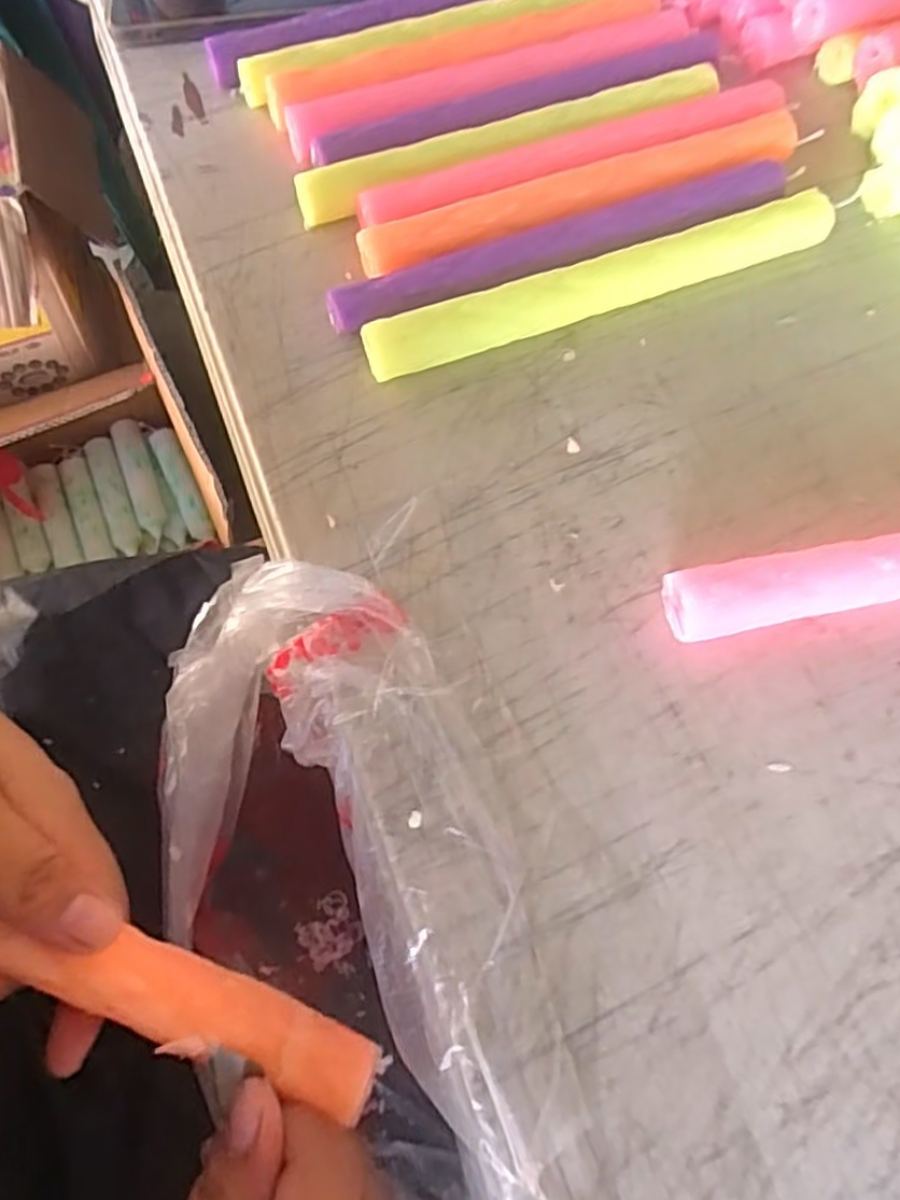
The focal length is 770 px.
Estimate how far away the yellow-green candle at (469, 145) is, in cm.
34.0
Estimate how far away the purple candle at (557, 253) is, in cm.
31.1
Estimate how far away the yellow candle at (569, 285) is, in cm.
30.4
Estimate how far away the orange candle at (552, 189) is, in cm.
32.3
